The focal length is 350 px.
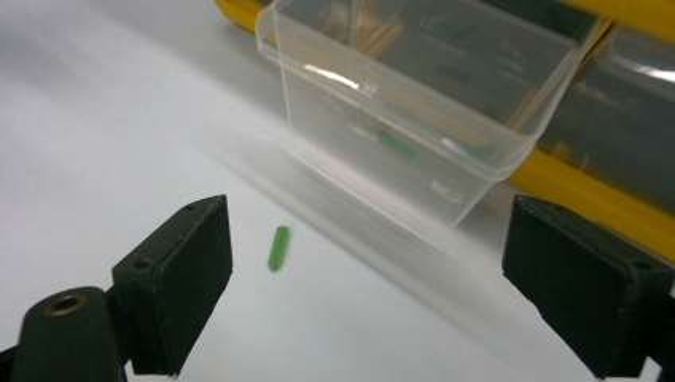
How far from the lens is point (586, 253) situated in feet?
0.232

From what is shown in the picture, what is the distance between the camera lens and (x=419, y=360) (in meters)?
0.172

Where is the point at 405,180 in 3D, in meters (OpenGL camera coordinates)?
(0.037, 0.005, -0.187)

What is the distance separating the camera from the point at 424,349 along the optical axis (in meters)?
0.175

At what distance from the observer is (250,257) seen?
0.643 ft

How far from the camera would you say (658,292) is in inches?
2.42

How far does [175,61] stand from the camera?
0.893 ft

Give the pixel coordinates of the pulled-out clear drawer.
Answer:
(414, 134)

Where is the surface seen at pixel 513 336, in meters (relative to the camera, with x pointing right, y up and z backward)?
(0.092, -0.076, -0.180)

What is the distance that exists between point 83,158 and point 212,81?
0.333 ft

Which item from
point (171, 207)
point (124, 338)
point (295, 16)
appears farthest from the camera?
point (171, 207)

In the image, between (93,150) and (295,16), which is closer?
(295,16)

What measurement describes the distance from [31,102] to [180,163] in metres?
0.127

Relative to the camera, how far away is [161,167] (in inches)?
8.76

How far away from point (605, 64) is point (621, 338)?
13.3cm

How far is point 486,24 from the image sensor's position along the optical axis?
178mm

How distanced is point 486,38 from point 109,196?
0.237 meters
